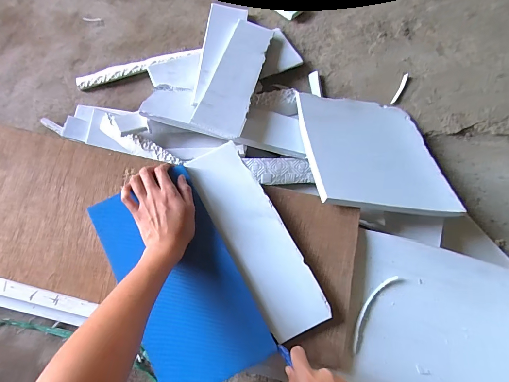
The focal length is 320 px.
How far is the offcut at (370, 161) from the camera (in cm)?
51.5
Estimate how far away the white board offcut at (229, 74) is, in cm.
55.6
